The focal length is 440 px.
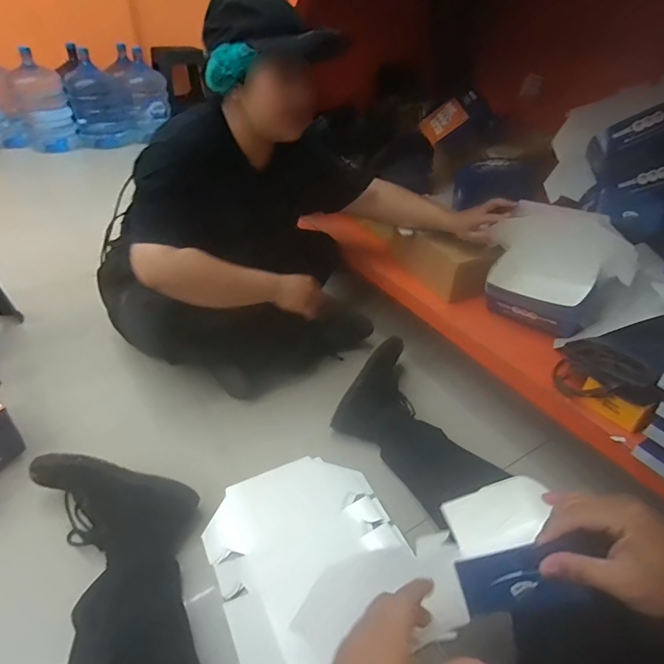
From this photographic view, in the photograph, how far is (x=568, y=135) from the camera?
1053mm

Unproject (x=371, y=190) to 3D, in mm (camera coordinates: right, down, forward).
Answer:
(97, -345, 1069)

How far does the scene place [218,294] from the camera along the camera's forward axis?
0.805m

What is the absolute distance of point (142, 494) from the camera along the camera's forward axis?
2.363ft

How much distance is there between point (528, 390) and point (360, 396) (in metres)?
0.332

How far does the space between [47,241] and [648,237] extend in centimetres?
229.5

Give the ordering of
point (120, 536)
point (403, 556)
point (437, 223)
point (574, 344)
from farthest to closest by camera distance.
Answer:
1. point (437, 223)
2. point (574, 344)
3. point (120, 536)
4. point (403, 556)

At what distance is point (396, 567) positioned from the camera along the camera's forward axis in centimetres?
56.1

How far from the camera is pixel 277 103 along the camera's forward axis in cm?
80.0

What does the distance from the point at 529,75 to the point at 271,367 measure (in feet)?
3.855

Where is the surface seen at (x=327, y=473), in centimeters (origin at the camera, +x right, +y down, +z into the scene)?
(-0.8, 26.9, 83.0)

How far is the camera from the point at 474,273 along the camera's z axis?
97.6cm

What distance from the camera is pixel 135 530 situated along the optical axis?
68.9 cm

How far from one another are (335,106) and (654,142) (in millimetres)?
899

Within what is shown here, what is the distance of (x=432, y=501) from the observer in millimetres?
774

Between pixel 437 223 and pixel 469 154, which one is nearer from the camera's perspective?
pixel 437 223

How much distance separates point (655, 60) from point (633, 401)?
2.762ft

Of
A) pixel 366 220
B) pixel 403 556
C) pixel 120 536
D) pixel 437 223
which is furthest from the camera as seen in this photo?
pixel 366 220

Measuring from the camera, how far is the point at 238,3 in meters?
0.732

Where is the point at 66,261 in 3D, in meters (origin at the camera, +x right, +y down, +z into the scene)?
(-1.282, -0.338, 2.105)

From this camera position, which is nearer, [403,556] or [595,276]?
[403,556]

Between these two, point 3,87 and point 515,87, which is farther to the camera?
point 3,87

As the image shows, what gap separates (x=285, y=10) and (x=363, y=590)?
914 mm
